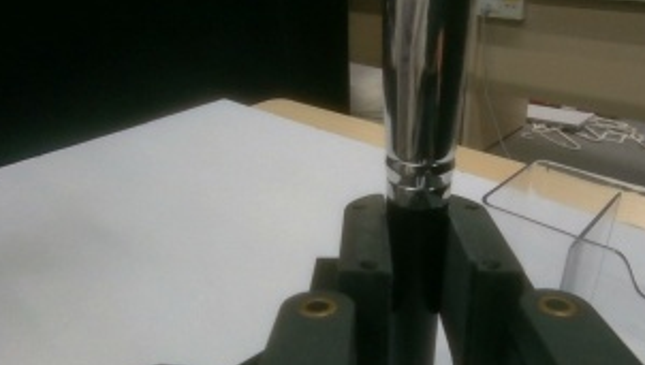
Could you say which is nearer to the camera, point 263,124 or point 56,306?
point 56,306

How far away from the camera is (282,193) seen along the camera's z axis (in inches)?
16.96

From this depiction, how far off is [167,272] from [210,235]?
48mm

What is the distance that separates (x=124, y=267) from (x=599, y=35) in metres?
1.46

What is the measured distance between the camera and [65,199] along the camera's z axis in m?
0.45

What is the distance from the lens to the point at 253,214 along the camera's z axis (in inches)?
15.72

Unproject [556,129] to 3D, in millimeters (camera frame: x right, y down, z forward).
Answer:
(1100, -252, 2096)

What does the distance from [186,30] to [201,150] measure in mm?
638

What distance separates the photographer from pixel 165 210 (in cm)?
41.7

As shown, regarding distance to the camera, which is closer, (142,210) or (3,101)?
(142,210)

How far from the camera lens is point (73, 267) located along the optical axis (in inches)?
13.87

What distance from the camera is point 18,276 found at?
0.35m

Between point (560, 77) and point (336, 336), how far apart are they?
1636mm

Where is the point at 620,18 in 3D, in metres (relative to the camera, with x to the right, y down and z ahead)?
(0.852, -0.473, 1.265)

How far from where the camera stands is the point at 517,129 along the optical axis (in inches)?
79.67

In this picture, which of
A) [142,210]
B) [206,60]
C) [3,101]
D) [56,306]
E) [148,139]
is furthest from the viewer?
[206,60]

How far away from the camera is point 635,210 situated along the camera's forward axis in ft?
0.66

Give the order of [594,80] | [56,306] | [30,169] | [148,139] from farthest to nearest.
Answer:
1. [594,80]
2. [148,139]
3. [30,169]
4. [56,306]

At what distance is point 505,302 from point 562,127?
2.33 m

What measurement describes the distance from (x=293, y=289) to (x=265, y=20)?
1116mm

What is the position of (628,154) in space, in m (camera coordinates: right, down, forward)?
(1.318, -0.122, 1.877)

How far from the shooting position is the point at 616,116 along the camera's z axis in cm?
138.2

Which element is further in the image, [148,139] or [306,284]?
[148,139]
